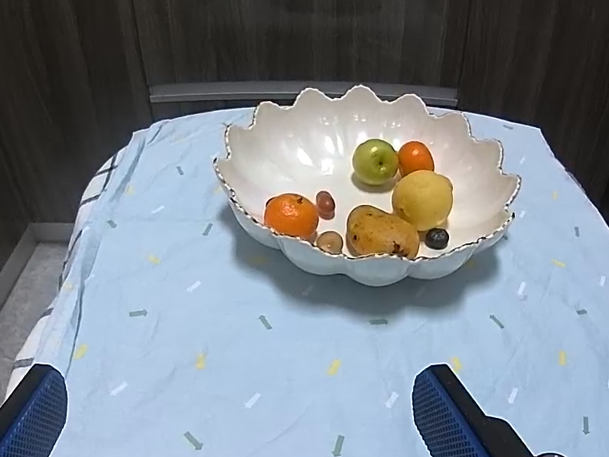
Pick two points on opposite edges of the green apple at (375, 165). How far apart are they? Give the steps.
Actual size ≈ 4.7 cm
Endpoints: (375, 138), (375, 185)
Apparent size = 185 - 138 = 47 px
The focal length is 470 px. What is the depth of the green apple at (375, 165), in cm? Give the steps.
Depth = focal length · actual size / apparent size = 470 · 4.7 / 47 = 47.0 cm
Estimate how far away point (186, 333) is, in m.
0.360
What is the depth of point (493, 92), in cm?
77.2
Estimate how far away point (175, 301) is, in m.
0.384
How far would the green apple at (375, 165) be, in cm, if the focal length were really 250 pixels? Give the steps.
Depth = focal length · actual size / apparent size = 250 · 4.7 / 47 = 25.0 cm
